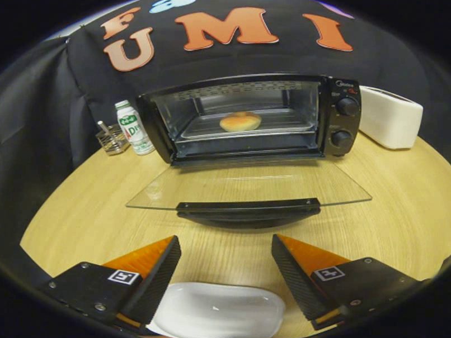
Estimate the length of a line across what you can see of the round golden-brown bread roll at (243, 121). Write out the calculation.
Actual size ≈ 7.6 cm
Edge pixels: (219, 123), (261, 120)
Apparent size = √((261 − 219)² + (123 − 120)²) = 42 px
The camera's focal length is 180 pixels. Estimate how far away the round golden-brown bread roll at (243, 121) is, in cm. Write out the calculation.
Distance from the camera = focal length × actual size / apparent size = 180 × 7.6 / 42 = 32.6 cm
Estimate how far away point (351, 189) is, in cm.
23.4
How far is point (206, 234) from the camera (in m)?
0.232
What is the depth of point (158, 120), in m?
0.285
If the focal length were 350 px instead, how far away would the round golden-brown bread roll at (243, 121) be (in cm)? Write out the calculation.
Distance from the camera = focal length × actual size / apparent size = 350 × 7.6 / 42 = 63.3 cm
